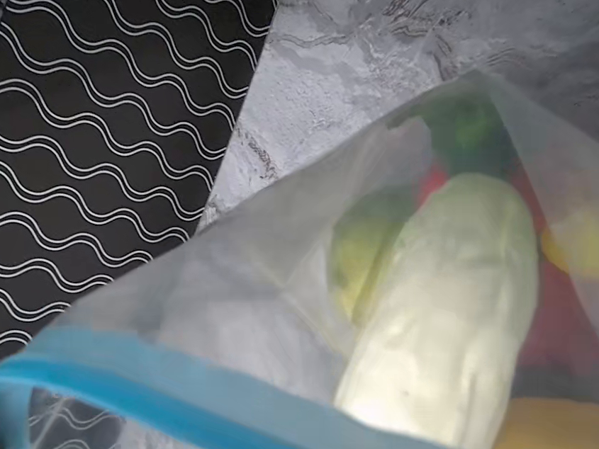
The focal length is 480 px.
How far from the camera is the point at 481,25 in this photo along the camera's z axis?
1.264 feet

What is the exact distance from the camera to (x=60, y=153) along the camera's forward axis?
1.593 ft

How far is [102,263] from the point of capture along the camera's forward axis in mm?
545

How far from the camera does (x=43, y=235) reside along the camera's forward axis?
0.488 metres

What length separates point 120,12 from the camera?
0.504m

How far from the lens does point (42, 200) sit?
0.481 metres

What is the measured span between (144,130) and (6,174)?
0.165 metres

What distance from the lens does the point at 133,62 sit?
20.70 inches

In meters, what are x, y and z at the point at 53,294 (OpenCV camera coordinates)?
(-0.288, 0.077, 0.509)

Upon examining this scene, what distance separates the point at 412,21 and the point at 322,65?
9.4 centimetres

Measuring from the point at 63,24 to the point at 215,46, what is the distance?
195mm

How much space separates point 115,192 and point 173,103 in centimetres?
12.8

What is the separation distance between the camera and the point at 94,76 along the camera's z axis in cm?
49.7

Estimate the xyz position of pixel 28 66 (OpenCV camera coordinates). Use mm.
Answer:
(-281, -154, 446)

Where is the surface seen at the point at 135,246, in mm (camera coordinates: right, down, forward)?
(-210, 26, 573)

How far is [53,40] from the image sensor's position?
45.9 centimetres
